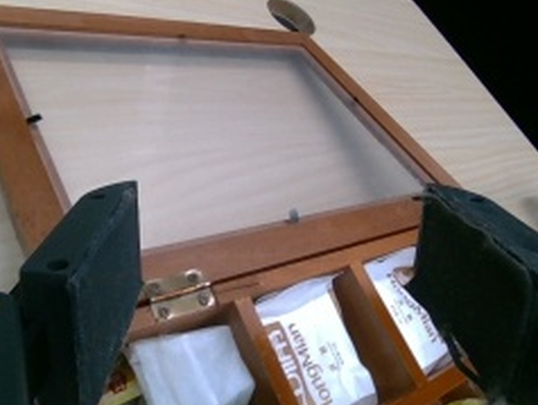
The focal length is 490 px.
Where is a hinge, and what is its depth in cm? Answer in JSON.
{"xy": [179, 293], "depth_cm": 17.4}
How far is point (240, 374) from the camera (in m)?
0.172
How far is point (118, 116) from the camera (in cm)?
27.7
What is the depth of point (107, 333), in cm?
7.7
